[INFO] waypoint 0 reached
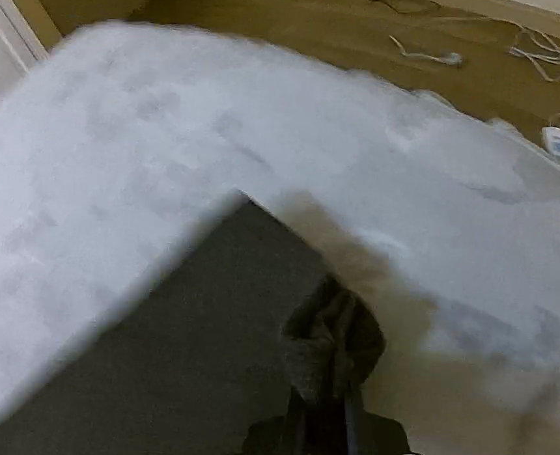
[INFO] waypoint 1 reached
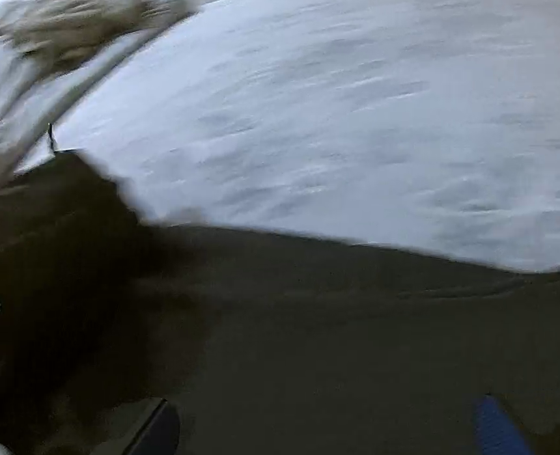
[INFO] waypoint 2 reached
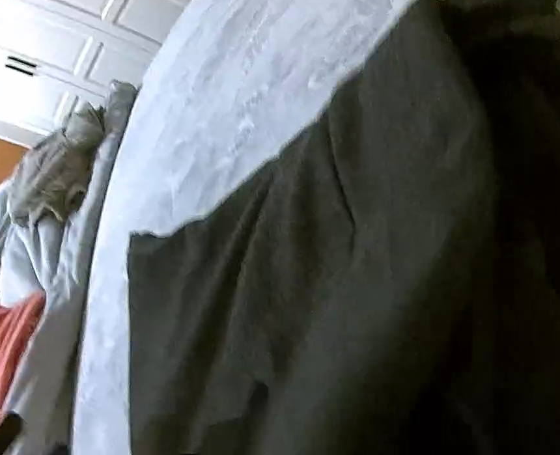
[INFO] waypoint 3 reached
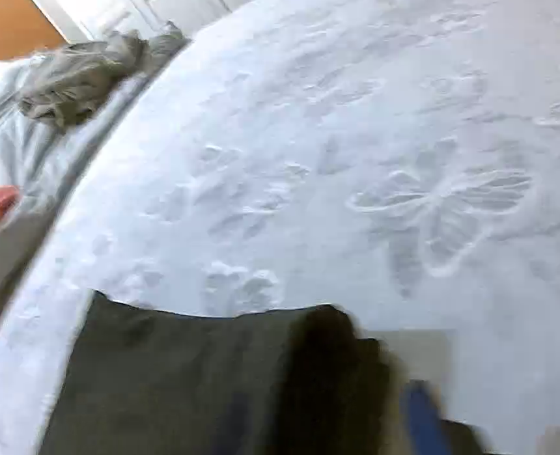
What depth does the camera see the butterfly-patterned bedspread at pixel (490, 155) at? ~270 mm
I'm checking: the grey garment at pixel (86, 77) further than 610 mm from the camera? yep
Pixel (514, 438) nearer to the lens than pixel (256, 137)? yep
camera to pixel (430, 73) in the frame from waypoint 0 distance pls ~963 mm
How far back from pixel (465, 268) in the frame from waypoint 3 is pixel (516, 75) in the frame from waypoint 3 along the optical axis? ~97 mm
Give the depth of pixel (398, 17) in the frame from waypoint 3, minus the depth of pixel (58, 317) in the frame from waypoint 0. 365 mm
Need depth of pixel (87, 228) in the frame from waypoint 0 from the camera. ~226 mm
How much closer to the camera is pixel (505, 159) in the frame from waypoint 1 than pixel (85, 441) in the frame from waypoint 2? 251 mm
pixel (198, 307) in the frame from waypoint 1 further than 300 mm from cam nope
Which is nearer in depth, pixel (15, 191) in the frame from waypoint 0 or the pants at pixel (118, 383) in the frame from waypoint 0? the pants at pixel (118, 383) in the frame from waypoint 0
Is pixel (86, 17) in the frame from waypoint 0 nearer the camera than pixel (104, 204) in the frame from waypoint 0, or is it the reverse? pixel (104, 204) in the frame from waypoint 0
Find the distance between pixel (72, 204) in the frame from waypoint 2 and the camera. ~1241 mm
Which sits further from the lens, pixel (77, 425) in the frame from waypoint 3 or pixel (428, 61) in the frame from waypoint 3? pixel (428, 61) in the frame from waypoint 3
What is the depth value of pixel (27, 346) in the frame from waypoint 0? ~185 mm
